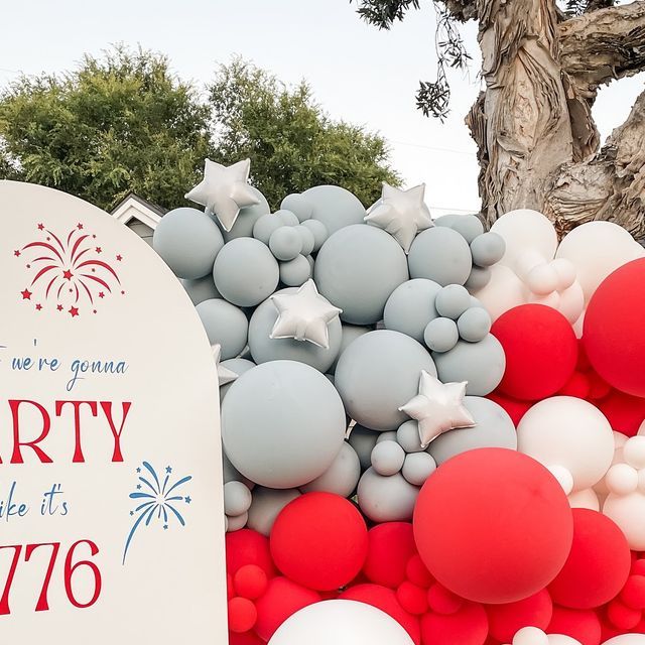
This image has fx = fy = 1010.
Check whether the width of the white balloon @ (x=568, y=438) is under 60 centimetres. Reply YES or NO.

YES.

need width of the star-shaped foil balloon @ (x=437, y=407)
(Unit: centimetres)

Maybe 18.6 centimetres.

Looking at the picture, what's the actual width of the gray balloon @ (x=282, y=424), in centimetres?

33.4 centimetres wide.

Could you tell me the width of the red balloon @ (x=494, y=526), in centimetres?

Probably around 40.6 centimetres.

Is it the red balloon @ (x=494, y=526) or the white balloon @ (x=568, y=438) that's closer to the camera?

Pretty sure it's the red balloon.

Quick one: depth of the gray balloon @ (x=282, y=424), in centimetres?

Roughly 265.4 centimetres from the viewpoint.

